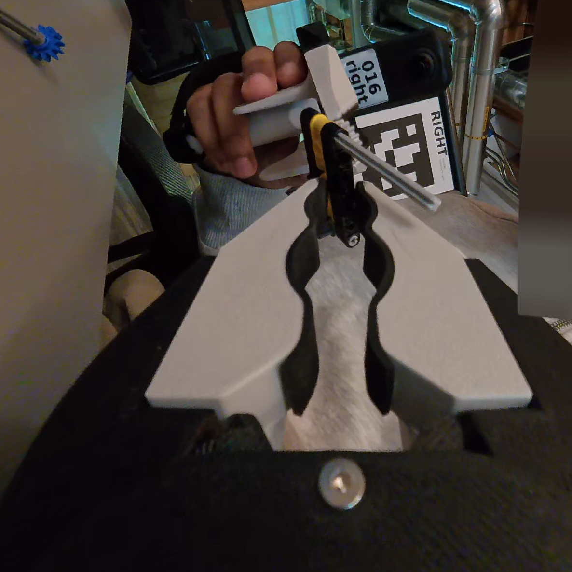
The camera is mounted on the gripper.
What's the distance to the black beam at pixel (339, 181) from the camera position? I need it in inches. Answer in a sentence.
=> It's about 5.2 inches away.
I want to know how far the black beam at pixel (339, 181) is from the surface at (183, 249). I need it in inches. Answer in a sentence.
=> My estimate is 8.9 inches.
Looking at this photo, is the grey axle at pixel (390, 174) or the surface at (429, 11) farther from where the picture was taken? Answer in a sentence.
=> The surface at (429, 11) is further.
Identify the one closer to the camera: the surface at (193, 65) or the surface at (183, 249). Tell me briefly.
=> The surface at (183, 249).
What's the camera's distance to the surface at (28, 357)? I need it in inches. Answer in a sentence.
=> It's about 4.4 inches away.
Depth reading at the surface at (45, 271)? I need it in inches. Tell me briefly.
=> About 5.1 inches.
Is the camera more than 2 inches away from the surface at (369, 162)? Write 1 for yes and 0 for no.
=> 1
